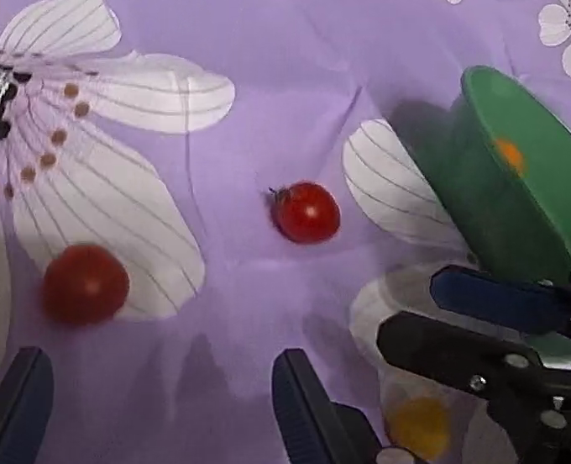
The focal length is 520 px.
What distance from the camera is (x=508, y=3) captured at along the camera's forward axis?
0.731m

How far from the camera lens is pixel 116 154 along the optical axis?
20.2cm

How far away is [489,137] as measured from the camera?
0.244 m

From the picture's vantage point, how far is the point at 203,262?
0.684ft

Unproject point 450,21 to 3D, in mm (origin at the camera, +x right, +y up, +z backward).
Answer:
(252, 297, -680)

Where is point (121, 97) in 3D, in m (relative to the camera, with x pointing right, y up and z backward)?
(-0.066, 0.056, -0.198)

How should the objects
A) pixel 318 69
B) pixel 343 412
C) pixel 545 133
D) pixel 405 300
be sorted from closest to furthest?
1. pixel 343 412
2. pixel 405 300
3. pixel 318 69
4. pixel 545 133

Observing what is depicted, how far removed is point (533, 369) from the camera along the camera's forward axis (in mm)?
133

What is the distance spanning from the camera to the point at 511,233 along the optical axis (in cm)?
24.0

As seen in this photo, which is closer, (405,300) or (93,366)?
(93,366)

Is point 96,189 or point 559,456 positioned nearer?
point 559,456

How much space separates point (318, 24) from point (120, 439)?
1.100 feet

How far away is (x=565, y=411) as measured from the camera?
0.113 meters

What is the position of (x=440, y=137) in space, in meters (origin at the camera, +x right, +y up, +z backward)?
(0.097, 0.057, -0.304)

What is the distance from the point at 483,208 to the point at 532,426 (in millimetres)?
158

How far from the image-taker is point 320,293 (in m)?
0.233

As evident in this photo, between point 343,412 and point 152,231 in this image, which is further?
point 152,231

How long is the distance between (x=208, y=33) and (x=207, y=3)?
0.130 feet

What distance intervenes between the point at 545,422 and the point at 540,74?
77.6 centimetres

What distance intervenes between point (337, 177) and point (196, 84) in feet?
0.286

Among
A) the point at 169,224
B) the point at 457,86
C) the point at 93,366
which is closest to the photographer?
the point at 93,366

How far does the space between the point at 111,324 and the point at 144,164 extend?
0.239 ft

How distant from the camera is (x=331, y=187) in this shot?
26.2cm
